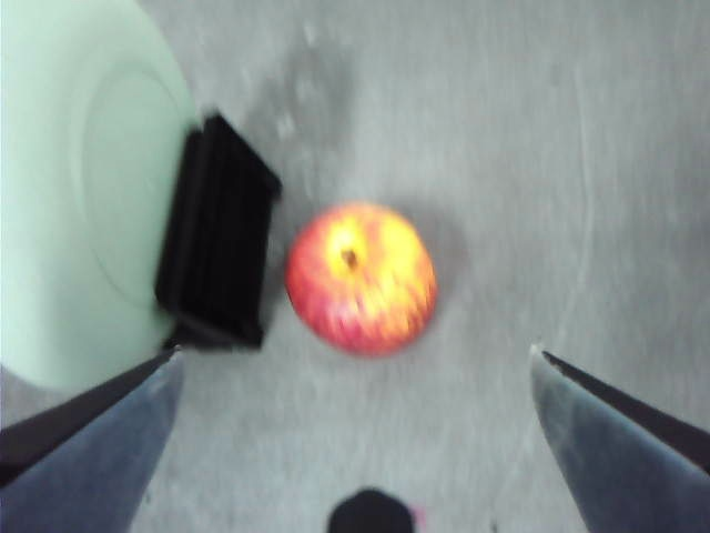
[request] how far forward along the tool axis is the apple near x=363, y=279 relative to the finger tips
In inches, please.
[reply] Roughly 3.8 in.
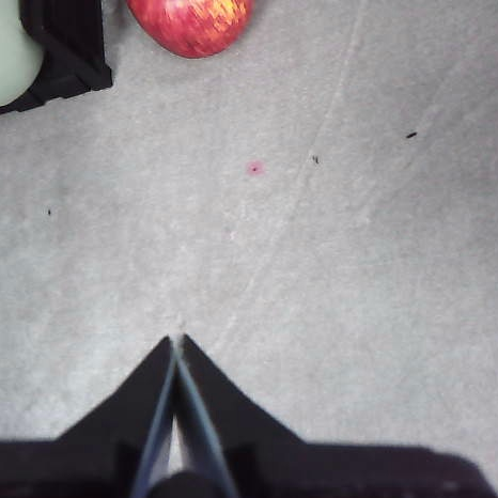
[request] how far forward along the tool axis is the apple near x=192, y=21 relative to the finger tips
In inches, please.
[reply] Roughly 7.4 in.
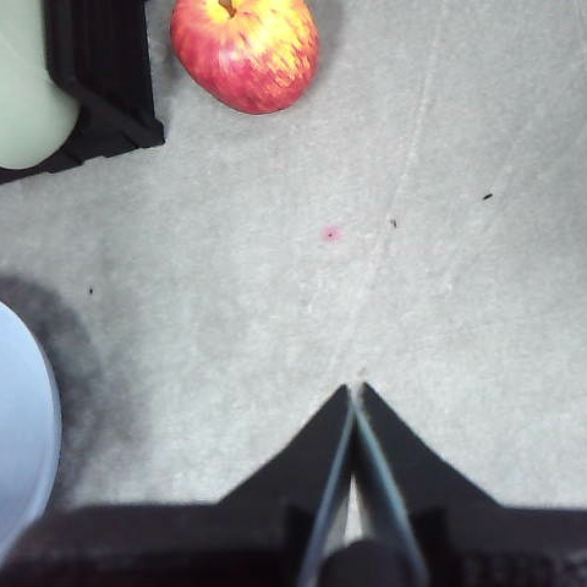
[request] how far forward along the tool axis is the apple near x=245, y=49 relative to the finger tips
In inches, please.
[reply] Roughly 7.3 in.
